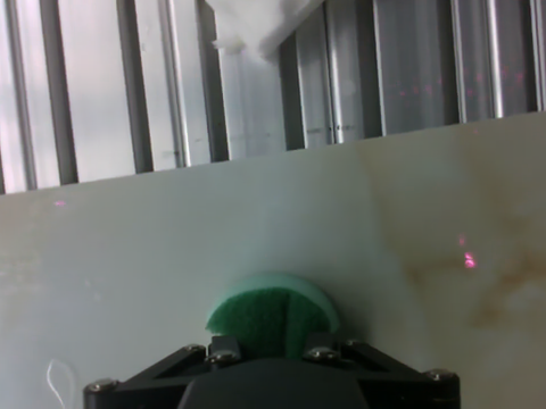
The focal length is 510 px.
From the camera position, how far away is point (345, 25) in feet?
0.85

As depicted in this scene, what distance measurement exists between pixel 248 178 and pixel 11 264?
13.4 centimetres

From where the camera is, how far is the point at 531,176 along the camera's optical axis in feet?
0.85

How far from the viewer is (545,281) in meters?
0.26

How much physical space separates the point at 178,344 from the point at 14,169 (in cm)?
12.6

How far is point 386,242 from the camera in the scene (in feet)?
0.87

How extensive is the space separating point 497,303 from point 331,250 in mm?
90

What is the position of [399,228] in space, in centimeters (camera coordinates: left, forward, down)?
(-6.6, 26.5, 1.3)

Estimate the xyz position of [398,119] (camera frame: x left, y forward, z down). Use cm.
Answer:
(-6.4, 26.2, -4.3)

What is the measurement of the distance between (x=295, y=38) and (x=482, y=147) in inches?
4.35

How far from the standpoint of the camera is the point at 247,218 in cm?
26.9

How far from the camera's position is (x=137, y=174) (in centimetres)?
27.0

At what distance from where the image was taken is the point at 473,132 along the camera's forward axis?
26.0cm

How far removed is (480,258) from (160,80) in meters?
0.19

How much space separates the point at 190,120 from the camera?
0.27 metres

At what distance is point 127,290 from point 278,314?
110 millimetres

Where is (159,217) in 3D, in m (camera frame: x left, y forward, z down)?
(0.059, 0.271, 0.007)

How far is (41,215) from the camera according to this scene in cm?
27.4
